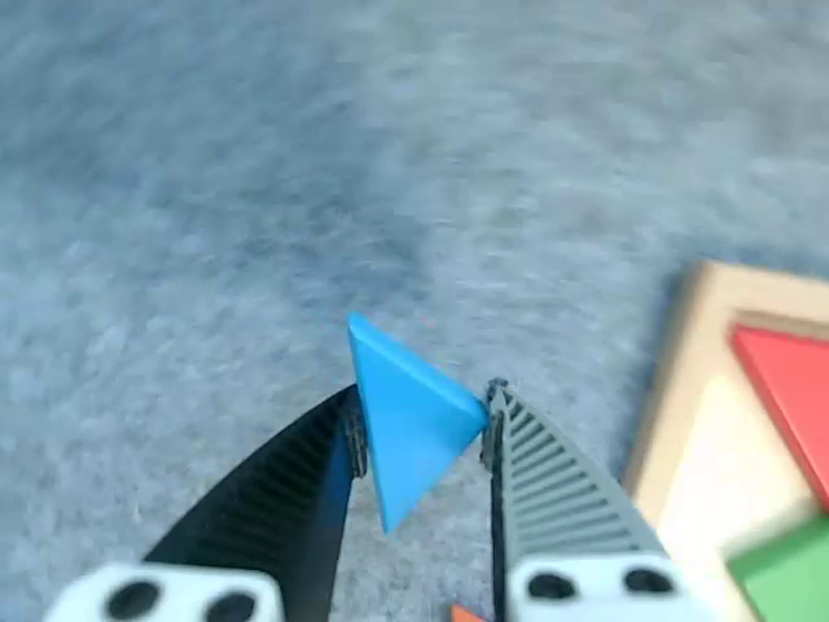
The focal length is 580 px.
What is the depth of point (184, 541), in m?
0.081
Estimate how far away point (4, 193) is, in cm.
14.1
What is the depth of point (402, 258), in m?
0.146
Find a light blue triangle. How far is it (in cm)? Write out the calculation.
Location: (408, 419)
Opposite edges: (366, 423), (479, 402)
Apparent span = √((479 − 366)² + (423 − 402)²) = 115 px
True span ≈ 2.4 cm
Depth = focal length × true span / apparent span = 580 × 2.4 / 115 = 12.1 cm
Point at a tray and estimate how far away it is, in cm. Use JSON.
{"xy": [674, 397], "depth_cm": 14.9}
